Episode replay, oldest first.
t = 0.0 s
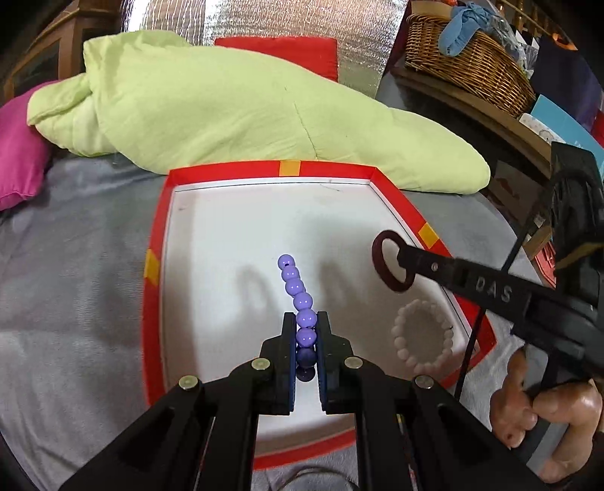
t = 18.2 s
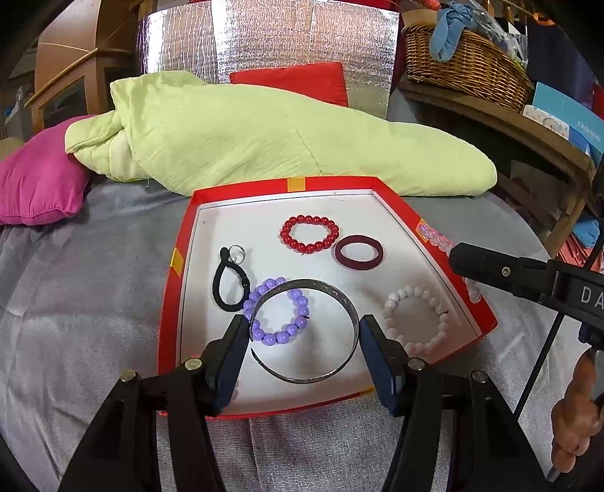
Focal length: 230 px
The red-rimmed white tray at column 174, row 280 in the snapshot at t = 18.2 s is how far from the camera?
18.4 centimeters
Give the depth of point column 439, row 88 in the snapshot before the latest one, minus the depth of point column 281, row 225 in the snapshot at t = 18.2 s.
21.7 centimeters
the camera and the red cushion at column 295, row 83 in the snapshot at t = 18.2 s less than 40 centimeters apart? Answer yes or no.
no
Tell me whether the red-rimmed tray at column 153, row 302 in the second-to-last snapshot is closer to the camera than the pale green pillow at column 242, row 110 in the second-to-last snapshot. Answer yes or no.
yes
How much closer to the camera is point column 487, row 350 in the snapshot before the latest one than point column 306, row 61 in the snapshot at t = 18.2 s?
48.3 centimeters
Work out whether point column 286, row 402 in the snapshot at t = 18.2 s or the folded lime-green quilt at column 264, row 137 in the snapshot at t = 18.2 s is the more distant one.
the folded lime-green quilt at column 264, row 137 in the snapshot at t = 18.2 s
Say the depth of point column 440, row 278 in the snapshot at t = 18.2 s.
21.6 centimeters
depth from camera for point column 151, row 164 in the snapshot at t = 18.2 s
25.8 centimeters
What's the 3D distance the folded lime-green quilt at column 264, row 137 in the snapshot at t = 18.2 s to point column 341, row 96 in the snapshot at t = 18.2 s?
60.2 centimeters
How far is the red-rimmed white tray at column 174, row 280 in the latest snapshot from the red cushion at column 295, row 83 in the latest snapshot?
77.8 centimeters
